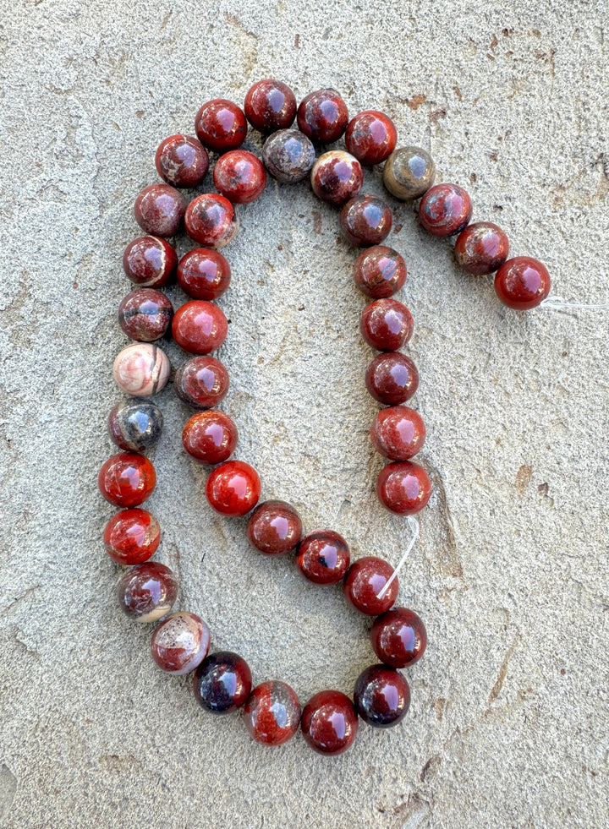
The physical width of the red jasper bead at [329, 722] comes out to 0.4 inches.
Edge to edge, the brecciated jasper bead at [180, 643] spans 0.4 inches.
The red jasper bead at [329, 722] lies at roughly 5.5 inches from the camera.
